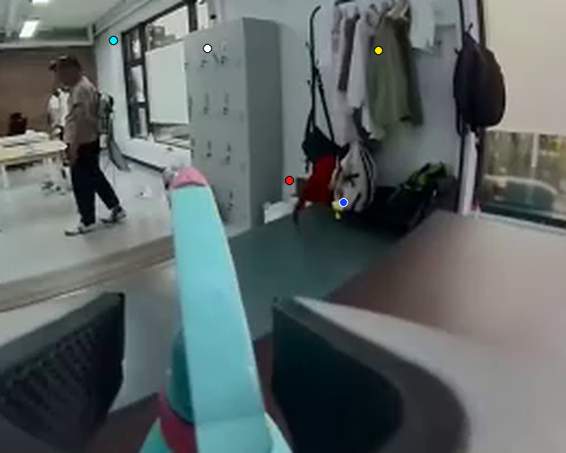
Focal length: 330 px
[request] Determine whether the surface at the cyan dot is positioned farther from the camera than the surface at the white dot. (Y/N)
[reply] Y
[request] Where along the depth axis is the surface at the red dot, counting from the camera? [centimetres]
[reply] 296
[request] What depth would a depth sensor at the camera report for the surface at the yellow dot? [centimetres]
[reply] 160
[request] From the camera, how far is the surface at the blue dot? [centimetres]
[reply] 214
